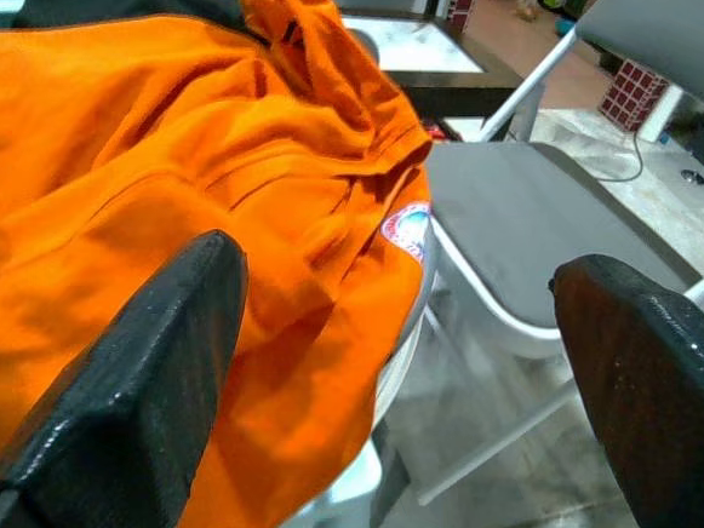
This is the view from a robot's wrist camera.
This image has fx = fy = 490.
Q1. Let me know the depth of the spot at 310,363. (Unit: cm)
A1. Somewhere near 20.6cm.

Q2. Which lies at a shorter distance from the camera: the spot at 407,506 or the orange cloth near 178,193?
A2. The orange cloth near 178,193, it seems.

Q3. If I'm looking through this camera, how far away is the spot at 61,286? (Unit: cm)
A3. The camera is 16.9cm from the spot at 61,286.

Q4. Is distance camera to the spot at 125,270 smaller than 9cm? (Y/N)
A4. N

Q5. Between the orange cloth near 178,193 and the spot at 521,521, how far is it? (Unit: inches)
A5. Roughly 33.8in in a straight line.

